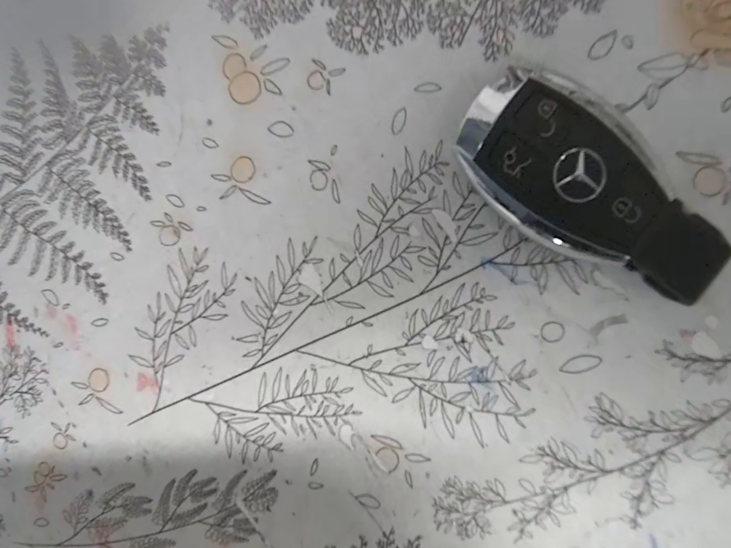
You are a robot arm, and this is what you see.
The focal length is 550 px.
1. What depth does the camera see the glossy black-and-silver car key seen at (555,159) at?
about 141 mm
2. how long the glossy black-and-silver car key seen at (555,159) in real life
about 76 mm
